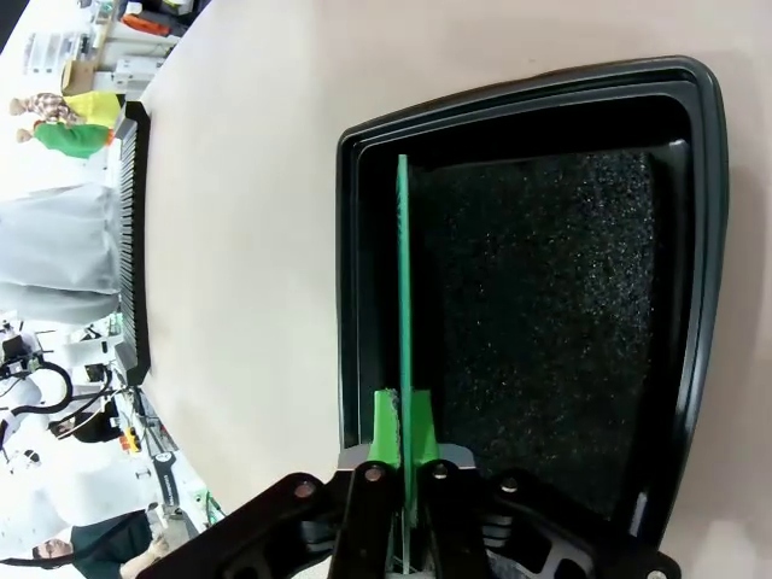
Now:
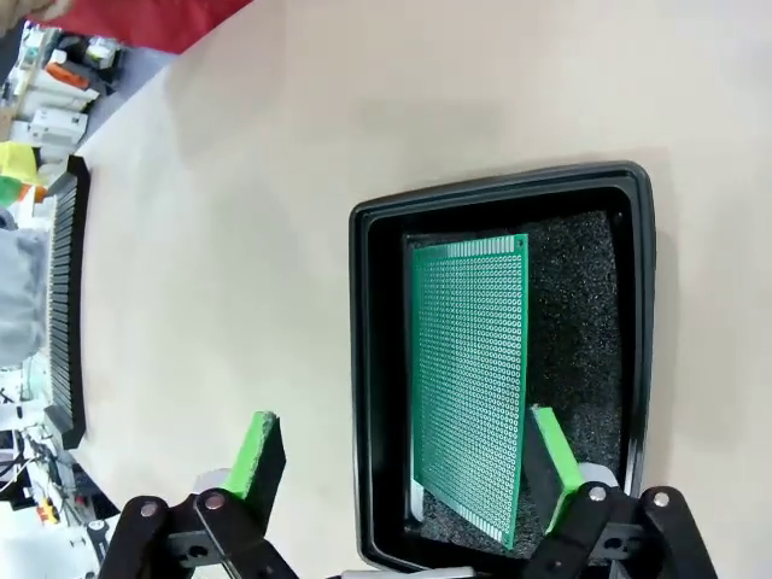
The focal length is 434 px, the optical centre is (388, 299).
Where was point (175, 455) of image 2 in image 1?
[217, 398]
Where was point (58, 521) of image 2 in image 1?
[139, 450]
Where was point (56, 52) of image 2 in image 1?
[130, 4]
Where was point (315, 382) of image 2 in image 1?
[328, 336]
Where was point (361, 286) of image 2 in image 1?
[350, 231]
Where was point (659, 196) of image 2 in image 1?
[740, 118]
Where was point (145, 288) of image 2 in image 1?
[192, 229]
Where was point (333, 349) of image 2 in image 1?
hidden
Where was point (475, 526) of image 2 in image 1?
hidden
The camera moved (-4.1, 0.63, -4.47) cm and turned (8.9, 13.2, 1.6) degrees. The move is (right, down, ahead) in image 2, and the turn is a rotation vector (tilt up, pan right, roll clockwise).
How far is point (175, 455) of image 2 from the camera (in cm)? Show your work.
In image 1: (217, 398)
Lens distortion: too large to triangulate
Depth ≈ 38.3 cm
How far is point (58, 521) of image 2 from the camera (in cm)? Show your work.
In image 1: (139, 450)
Lens distortion: too large to triangulate
Depth ≈ 138.3 cm
